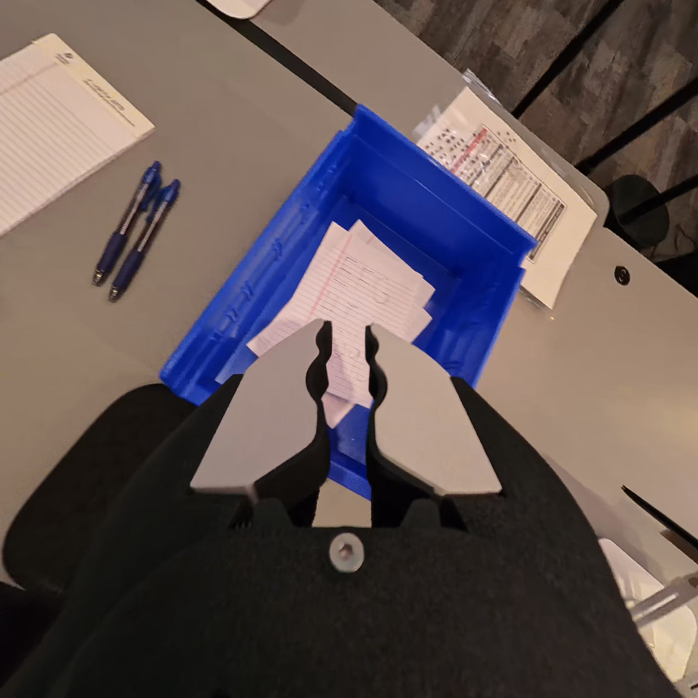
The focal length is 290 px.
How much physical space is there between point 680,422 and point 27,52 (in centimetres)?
97.7

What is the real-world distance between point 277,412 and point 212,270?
27.8 centimetres

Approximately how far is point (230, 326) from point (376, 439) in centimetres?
21.5

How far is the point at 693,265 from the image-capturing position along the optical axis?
642 mm

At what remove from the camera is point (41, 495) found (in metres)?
0.235

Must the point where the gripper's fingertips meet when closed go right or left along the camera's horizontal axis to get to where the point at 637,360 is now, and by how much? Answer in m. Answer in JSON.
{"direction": "right", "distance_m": 0.472}

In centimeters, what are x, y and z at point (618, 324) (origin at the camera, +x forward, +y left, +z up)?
(48.0, -44.2, 4.0)

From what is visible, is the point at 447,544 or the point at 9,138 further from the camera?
the point at 9,138

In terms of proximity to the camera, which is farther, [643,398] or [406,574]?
[643,398]

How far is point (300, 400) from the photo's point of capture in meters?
0.083

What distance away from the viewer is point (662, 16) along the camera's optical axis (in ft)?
5.996

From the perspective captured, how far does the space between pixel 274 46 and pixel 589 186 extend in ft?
1.623

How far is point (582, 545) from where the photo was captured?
0.177ft

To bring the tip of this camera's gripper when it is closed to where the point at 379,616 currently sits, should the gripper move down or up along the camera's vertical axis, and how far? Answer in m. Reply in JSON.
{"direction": "down", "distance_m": 0.049}

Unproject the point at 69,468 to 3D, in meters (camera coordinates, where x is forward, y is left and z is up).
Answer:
(0.242, 0.231, -0.099)

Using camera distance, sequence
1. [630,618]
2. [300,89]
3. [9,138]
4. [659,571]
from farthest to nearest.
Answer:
[659,571] → [300,89] → [9,138] → [630,618]

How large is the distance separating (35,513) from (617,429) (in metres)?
0.697

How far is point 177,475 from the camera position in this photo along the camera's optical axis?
6.4 centimetres

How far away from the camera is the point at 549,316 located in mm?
412

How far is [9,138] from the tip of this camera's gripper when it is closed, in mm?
391

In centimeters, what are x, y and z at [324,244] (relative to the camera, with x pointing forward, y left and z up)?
(33.7, 2.8, 12.0)

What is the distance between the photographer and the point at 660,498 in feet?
1.488

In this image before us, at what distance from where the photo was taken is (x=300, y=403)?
83 millimetres

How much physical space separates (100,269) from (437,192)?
0.330m

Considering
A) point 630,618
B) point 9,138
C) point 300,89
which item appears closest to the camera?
point 630,618

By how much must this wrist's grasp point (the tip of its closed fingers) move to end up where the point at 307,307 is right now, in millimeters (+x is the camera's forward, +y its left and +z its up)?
(181, 45, 36)
